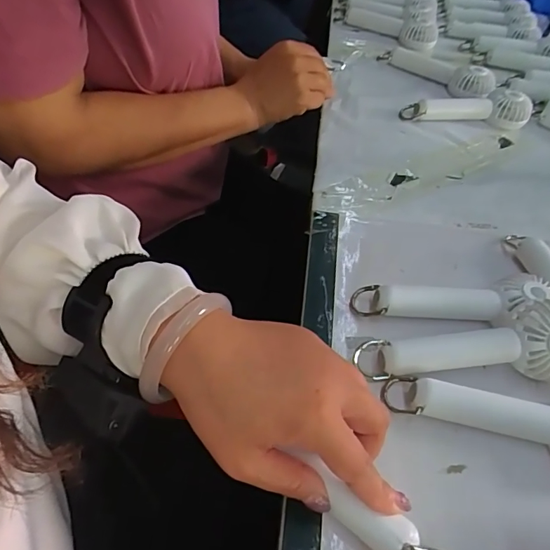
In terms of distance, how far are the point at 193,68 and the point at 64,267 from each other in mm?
305

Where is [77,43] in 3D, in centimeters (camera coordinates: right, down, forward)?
(-15.7, -18.3, 36.3)

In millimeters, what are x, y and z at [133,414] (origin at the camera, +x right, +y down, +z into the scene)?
(-84, 83, 273)

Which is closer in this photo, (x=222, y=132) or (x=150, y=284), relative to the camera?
(x=150, y=284)

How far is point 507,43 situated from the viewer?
2.336 feet

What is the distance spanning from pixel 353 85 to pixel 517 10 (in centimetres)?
41.5

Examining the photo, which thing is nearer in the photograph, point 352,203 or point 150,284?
point 150,284

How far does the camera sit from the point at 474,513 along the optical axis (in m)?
0.278

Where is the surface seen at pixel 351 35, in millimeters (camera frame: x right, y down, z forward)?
(123, -388, 740)

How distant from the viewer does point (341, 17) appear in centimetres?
75.6

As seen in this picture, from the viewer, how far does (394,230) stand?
433 millimetres

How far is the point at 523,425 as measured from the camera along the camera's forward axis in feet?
0.998

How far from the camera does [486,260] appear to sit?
42.0 cm

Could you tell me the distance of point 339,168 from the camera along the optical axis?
19.35 inches

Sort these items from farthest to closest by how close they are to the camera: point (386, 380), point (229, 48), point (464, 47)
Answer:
point (464, 47) → point (229, 48) → point (386, 380)

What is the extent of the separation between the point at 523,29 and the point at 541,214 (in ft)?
1.486

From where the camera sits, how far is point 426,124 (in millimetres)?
562

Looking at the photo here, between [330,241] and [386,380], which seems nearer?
[386,380]

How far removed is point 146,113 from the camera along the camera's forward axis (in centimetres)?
44.0

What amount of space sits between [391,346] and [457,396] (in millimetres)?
53

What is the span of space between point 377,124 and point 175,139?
0.244m

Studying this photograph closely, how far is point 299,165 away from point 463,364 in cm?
138.1

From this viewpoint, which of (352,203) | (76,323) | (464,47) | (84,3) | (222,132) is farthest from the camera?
(464,47)
